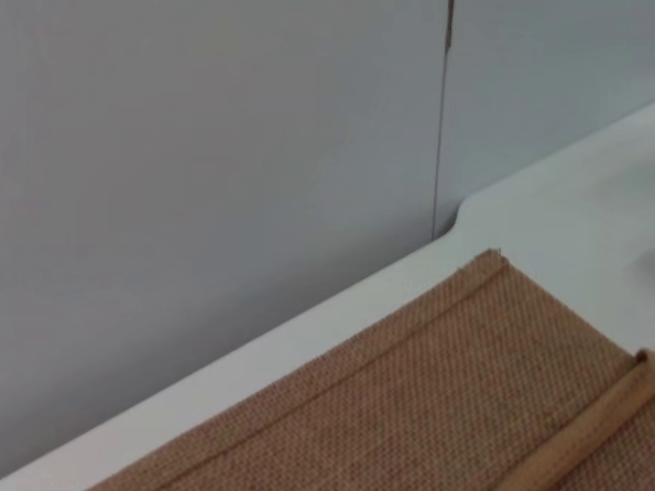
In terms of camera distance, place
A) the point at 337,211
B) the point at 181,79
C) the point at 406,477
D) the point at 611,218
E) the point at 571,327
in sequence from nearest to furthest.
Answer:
the point at 406,477
the point at 181,79
the point at 571,327
the point at 337,211
the point at 611,218

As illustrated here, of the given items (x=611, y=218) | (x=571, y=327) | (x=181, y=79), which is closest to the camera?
(x=181, y=79)

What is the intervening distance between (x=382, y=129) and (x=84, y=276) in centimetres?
18.8

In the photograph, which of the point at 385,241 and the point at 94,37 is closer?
the point at 94,37

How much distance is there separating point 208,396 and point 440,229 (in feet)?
0.730

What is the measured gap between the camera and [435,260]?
1.341 feet

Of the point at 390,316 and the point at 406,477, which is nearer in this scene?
the point at 406,477

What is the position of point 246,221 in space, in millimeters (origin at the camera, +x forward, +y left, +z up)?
(344, 42, 12)

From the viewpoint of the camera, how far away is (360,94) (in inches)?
14.51

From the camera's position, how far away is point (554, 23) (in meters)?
0.476

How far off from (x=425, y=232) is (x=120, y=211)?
0.755ft

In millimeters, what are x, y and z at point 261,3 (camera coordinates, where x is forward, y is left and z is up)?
(304, 30, 108)

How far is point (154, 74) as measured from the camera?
28.0 cm

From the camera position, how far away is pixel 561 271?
0.397 metres

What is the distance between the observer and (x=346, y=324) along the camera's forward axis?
35.7 centimetres

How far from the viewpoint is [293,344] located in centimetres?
34.3

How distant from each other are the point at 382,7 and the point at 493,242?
161mm

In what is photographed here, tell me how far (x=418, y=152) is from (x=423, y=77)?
0.154 ft

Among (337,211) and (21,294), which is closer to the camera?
(21,294)

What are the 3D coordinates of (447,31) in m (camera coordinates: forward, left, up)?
(0.400, -0.071, 0.126)

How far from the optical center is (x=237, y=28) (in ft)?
0.984

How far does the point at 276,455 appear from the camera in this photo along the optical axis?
26.2 cm

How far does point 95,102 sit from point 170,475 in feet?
0.480
